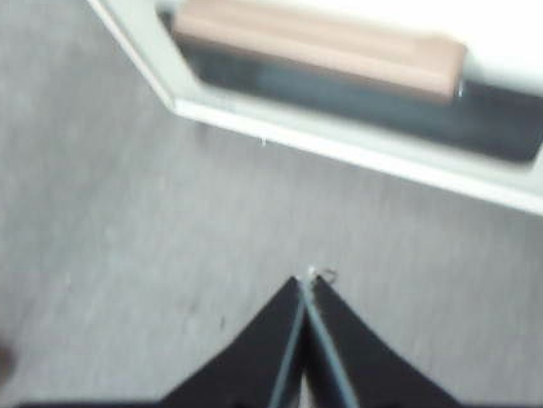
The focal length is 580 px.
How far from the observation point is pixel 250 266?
422mm

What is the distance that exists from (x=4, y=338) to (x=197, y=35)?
0.954ft

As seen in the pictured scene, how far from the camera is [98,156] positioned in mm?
479

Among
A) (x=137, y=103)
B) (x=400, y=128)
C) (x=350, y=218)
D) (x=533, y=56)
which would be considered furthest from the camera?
(x=137, y=103)

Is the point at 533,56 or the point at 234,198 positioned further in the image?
the point at 234,198

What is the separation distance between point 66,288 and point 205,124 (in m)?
0.162

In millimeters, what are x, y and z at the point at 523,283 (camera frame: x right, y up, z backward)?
(167, -53, -380)

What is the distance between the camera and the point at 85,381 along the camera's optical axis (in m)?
0.418

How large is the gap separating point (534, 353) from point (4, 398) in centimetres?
35.8

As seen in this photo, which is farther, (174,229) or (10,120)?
(10,120)

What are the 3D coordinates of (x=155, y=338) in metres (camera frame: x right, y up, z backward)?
(-0.081, -0.094, -0.418)

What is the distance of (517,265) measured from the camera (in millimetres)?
384

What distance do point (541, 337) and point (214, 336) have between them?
215 millimetres

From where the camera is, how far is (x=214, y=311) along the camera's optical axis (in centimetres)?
41.6

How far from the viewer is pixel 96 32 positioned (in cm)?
52.5

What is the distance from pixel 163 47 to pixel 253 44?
0.121 m

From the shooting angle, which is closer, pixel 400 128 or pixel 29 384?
pixel 400 128

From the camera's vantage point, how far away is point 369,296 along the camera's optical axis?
0.398m

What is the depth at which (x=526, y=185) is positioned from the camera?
34.9 centimetres

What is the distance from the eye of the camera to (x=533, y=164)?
32.2cm

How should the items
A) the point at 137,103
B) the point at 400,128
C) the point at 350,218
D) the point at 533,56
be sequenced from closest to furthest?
the point at 533,56 → the point at 400,128 → the point at 350,218 → the point at 137,103

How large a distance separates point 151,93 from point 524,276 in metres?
0.323

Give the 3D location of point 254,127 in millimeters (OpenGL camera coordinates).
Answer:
(-12, 56, -425)
